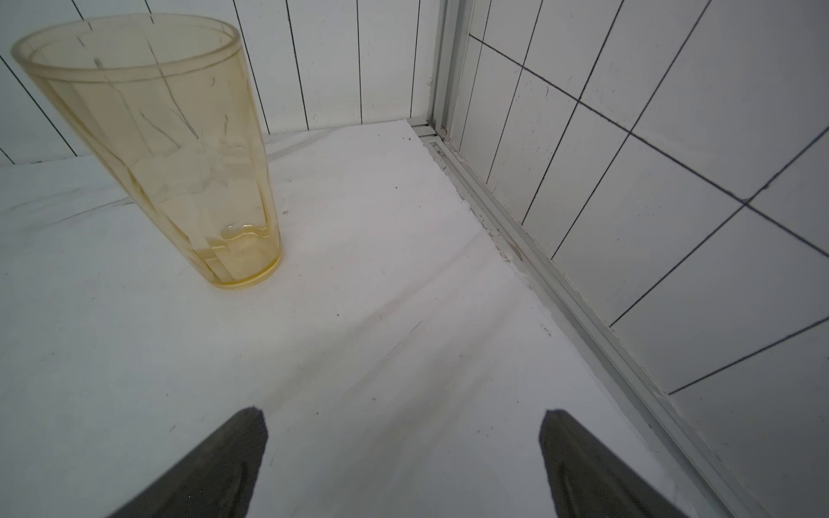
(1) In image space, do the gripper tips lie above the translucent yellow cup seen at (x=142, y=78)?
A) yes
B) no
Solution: B
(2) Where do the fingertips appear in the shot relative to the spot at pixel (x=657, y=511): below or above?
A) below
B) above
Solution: B
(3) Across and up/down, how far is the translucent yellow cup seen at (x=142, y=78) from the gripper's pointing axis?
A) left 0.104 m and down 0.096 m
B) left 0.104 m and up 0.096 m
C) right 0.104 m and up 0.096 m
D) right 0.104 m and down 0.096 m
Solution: B
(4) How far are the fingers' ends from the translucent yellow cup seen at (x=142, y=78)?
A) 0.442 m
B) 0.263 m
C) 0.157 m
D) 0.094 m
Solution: C
